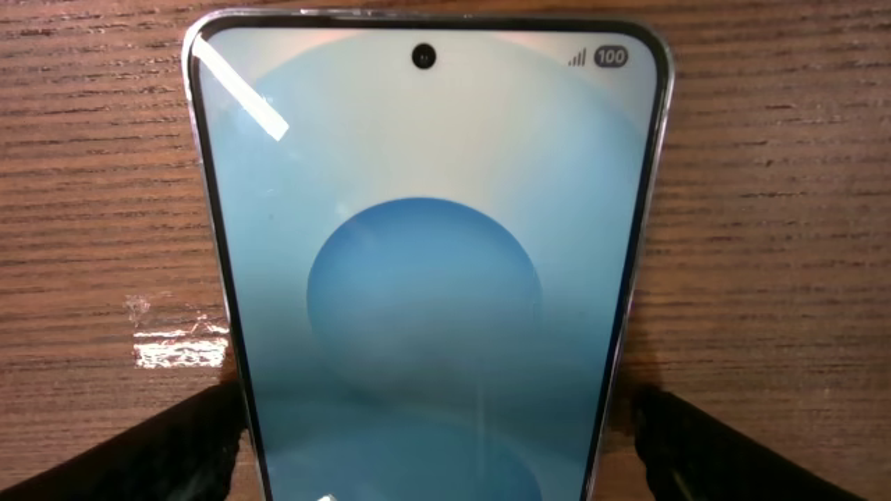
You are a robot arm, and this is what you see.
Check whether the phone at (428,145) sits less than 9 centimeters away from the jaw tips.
yes
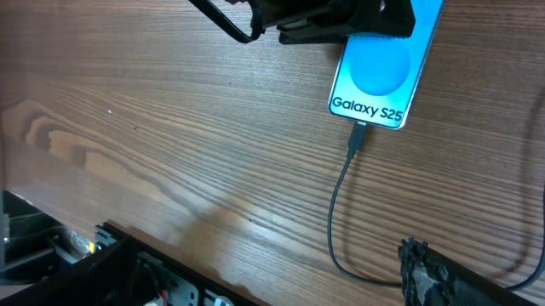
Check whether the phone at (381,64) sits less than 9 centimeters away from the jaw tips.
no
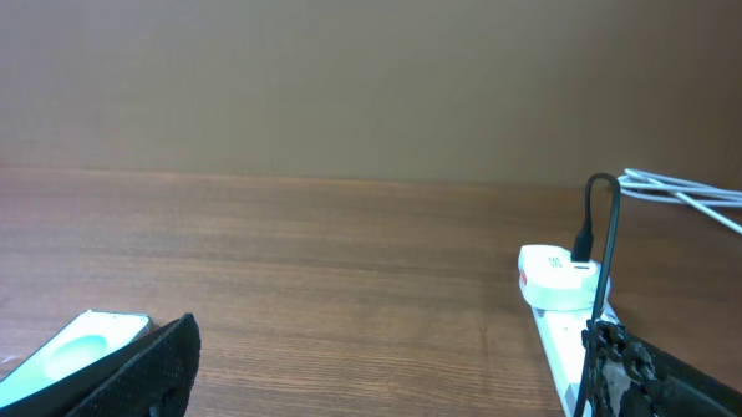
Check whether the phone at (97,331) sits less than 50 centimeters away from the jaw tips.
yes
